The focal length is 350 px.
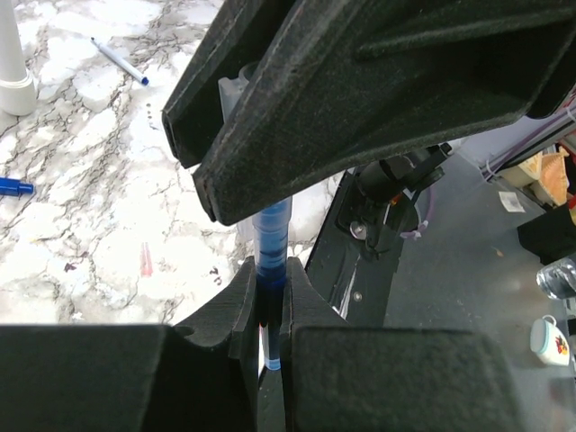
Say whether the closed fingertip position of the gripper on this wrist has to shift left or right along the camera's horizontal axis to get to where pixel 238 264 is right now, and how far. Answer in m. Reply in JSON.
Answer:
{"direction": "left", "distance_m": 0.054}

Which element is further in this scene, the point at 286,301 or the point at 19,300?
the point at 19,300

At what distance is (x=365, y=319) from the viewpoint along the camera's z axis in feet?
1.461

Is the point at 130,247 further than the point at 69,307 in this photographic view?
Yes

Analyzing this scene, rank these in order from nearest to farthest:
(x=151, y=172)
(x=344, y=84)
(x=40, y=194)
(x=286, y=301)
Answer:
(x=344, y=84) < (x=286, y=301) < (x=40, y=194) < (x=151, y=172)

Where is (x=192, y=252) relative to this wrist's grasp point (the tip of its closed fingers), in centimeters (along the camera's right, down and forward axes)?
(-10.0, 1.6, 23.3)

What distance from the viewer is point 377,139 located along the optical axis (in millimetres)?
79

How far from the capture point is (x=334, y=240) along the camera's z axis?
1.576 feet

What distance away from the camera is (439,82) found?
81 mm

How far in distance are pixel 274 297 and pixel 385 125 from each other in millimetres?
64

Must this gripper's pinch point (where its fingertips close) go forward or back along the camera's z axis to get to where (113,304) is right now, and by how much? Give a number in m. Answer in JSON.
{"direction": "forward", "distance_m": 0.176}

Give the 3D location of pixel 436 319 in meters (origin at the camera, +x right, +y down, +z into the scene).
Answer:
(0.208, 0.142, 0.500)

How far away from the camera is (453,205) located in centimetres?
65.0

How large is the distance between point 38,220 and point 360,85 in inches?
14.26

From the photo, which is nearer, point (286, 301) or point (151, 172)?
point (286, 301)

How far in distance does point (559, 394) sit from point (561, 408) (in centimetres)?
2.0

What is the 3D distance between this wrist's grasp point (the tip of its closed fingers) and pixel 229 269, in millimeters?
255

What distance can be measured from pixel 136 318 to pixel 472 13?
1.125ft

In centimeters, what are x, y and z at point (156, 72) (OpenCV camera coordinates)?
(-18.2, -20.0, 47.3)

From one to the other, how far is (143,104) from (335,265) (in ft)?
1.041

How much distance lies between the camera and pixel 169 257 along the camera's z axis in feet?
1.209

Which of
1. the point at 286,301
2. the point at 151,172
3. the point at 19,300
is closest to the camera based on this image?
the point at 286,301

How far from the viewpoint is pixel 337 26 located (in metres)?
0.054

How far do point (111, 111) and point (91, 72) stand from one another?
0.061 metres

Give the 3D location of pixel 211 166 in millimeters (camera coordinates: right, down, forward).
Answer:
(-14, -9, 61)

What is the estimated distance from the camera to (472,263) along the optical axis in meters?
0.598

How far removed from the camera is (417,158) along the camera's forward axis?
1.451 feet
